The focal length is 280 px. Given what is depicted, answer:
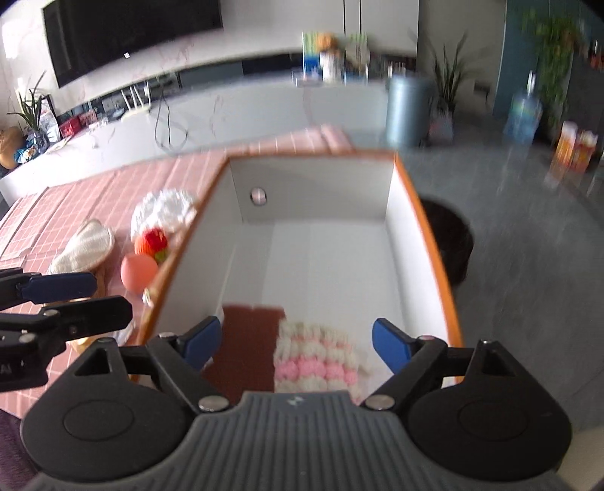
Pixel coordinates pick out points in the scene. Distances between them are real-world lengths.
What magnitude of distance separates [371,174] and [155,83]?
1728mm

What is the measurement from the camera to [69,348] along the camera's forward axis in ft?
0.903

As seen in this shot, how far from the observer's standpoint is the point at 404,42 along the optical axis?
4.387 ft

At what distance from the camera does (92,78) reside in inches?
48.87

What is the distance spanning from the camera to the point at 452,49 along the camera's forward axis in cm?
133.6

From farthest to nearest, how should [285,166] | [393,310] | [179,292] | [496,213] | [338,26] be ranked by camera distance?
[338,26] > [496,213] > [285,166] > [393,310] > [179,292]

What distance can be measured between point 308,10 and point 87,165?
171.4 cm

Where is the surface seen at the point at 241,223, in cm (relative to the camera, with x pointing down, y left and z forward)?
(-4.5, 8.2, 40.6)

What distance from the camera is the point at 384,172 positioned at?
0.335 metres

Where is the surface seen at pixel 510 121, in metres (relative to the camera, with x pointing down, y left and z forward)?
(-1.054, -1.687, 1.581)

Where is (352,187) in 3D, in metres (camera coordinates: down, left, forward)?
(-0.086, -0.070, 0.357)

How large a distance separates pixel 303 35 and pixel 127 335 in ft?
5.682

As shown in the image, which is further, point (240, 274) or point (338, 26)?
point (338, 26)

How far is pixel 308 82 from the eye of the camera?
1.384m

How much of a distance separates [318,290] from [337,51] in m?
1.557

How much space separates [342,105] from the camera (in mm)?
1437

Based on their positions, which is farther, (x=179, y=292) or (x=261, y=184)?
(x=261, y=184)

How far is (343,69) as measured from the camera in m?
1.374

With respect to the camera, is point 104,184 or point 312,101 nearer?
point 104,184

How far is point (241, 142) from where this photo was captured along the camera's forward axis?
5.097 ft

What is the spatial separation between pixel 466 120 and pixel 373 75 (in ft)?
2.888

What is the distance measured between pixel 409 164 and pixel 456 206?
36.5cm

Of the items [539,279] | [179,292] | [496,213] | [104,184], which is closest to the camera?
[179,292]
